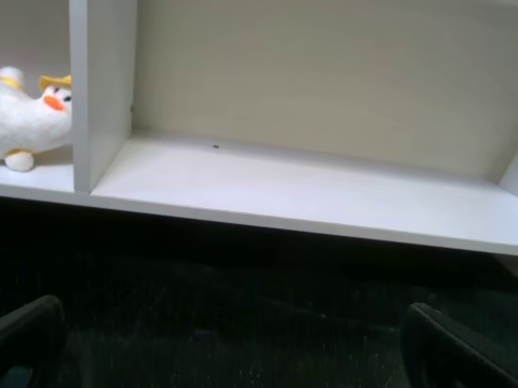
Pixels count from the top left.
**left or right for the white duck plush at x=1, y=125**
Left.

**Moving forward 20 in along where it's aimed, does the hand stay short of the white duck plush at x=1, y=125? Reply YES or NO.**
NO.

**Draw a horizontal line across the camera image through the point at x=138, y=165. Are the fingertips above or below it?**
Below.

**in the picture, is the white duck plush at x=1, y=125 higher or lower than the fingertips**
Higher.

